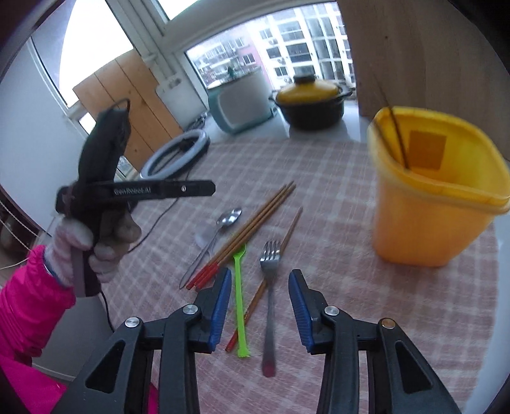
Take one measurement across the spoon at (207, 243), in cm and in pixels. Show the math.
Actual span ≈ 14.5 cm
Edge pixels: (183, 275), (236, 207)
Span in pixels = √((236 − 183)² + (275 − 207)²) = 86 px
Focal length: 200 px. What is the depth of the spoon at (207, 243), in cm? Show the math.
Distance = focal length × actual span ÷ span in pixels = 200 × 14.5 ÷ 86 = 33.7 cm
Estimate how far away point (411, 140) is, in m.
0.149
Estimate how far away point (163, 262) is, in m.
0.326
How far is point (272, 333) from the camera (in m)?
0.198
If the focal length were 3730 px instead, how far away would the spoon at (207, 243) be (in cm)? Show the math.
Distance = focal length × actual span ÷ span in pixels = 3730 × 14.5 ÷ 86 = 628.9 cm
